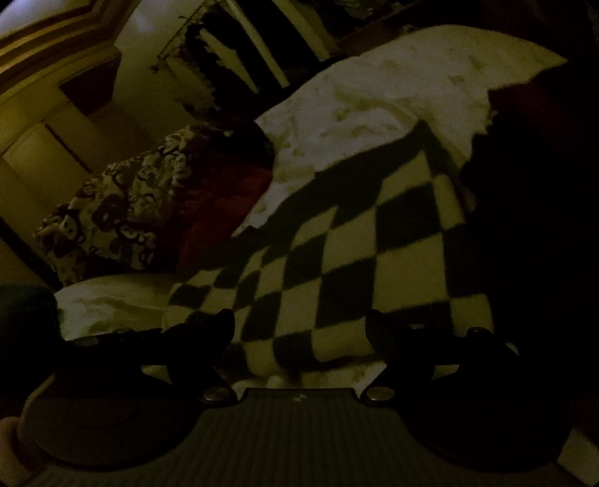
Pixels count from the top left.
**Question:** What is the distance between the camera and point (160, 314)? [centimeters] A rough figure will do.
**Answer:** around 47 centimeters

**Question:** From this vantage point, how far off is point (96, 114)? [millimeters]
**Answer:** around 2138 millimeters

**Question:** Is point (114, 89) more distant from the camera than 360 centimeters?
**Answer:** no

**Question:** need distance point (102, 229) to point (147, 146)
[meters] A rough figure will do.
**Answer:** around 2.59 meters

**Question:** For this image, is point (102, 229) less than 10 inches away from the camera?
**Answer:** no

